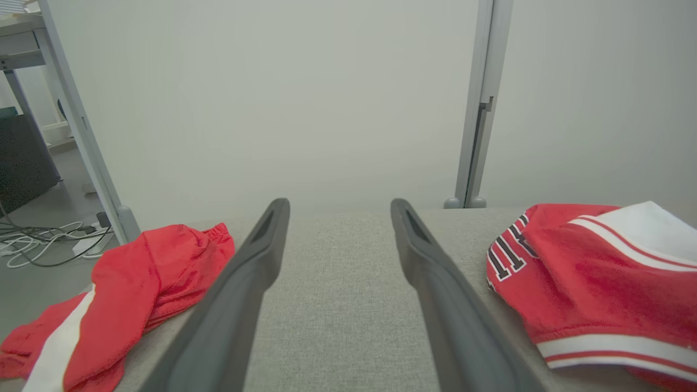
Q: If you measured straight from the slanting grey frame leg at x=82, y=125 to the surface at x=214, y=102 with a ruler, what would you get?
A: 416 mm.
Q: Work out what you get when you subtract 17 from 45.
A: Subtracting 17 from 45 gives 28.
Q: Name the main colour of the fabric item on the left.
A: red
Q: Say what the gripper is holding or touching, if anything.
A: The gripper isn't holding anything.
Q: need distance the surface at x=561, y=261 to the black-and-white block lettering at x=509, y=252
A: 50 mm.
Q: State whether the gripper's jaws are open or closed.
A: open
Q: Compute the depth of the slanting grey frame leg at x=82, y=125 in camera coordinates.
A: 701 mm.
